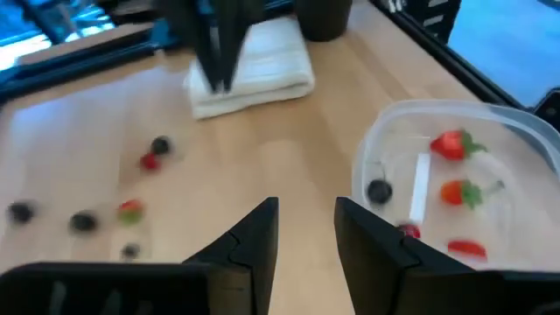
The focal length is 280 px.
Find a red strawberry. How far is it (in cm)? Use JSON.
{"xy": [453, 144], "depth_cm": 28.6}
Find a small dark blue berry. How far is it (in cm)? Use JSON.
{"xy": [20, 209], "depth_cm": 34.0}
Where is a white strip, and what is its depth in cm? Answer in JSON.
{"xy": [416, 214], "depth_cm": 26.8}
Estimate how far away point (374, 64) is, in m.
0.41
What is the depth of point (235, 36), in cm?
22.6
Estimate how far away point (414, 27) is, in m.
0.45
